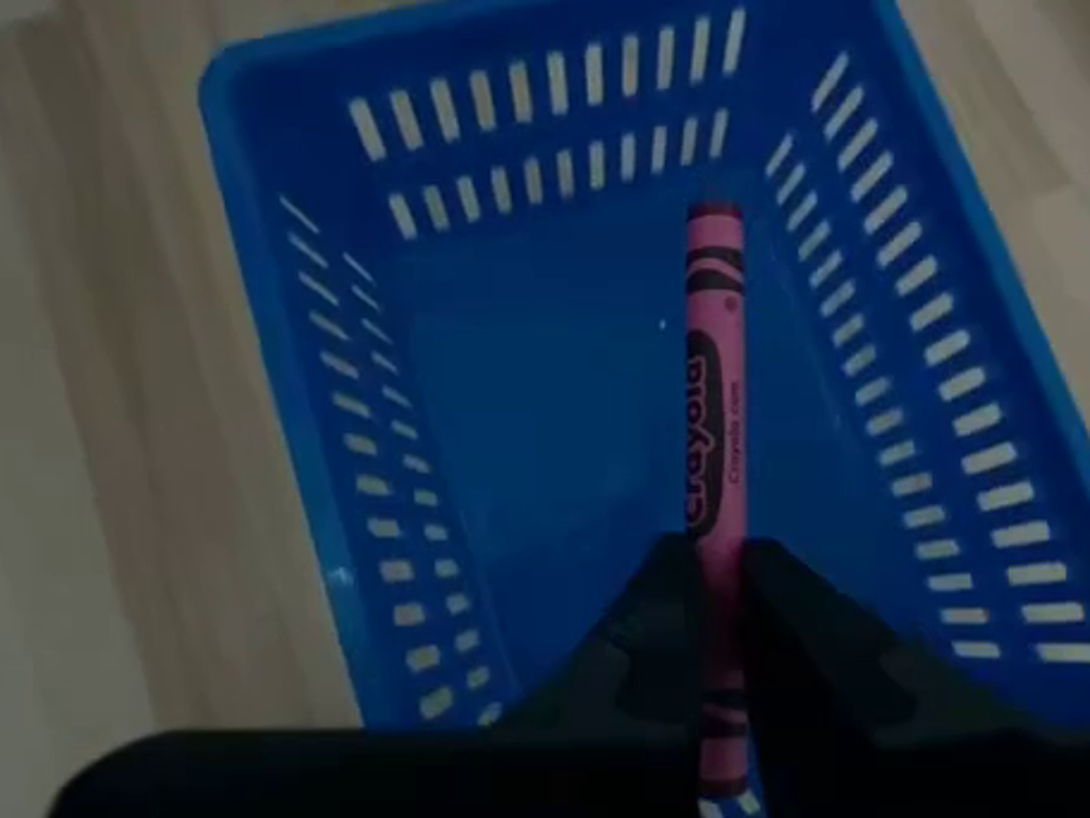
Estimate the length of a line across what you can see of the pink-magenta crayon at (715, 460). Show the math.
Actual size ≈ 7.7 cm
Edges: (714, 204), (718, 795)
Apparent size = √((718 − 714)² + (795 − 204)²) = 591 px
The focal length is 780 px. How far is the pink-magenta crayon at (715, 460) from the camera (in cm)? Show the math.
Distance = focal length × actual size ÷ apparent size = 780 × 7.7 ÷ 591 = 10.2 cm
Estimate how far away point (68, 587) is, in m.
0.15
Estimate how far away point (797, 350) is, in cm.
17.6
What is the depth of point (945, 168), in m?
0.13
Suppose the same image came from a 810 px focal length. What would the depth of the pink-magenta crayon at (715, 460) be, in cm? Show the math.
Distance = focal length × actual size ÷ apparent size = 810 × 7.7 ÷ 591 = 10.6 cm
